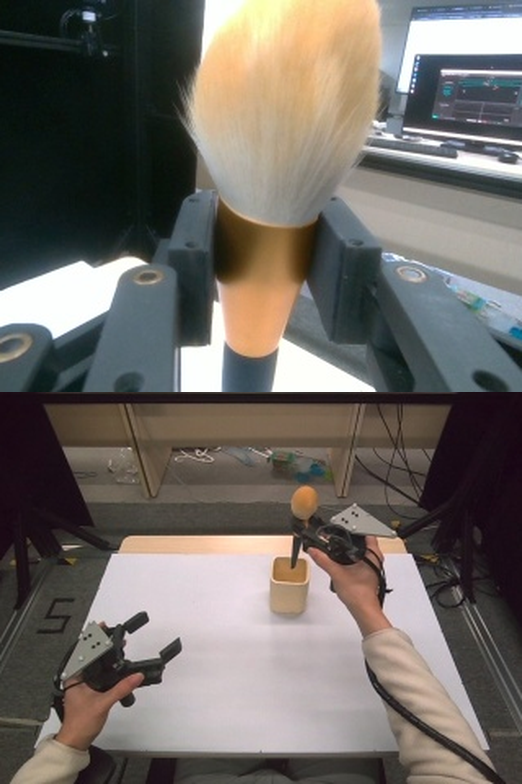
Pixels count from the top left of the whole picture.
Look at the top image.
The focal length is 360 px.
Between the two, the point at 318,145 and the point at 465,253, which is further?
the point at 465,253

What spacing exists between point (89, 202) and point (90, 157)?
176mm

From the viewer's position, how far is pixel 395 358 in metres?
0.071

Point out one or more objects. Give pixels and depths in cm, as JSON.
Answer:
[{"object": "orange bristles", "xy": [282, 107], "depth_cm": 6.7}]

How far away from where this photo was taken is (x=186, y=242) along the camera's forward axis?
3.02 inches

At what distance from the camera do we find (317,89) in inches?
2.60

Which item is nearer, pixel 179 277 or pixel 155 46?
pixel 179 277

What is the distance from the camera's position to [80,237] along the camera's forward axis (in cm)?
134.6

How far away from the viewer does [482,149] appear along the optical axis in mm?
1572

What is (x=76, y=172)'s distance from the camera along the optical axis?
126.4 centimetres

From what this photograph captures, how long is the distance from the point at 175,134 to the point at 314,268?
132.1cm

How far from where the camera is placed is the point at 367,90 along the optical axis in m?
0.071

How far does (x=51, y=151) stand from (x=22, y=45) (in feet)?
1.131

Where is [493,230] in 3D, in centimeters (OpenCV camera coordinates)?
(77.9, 11.9, 127.0)

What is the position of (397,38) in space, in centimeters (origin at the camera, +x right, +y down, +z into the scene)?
(129.0, -150.6, 351.2)

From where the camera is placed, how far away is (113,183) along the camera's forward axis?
1.405m
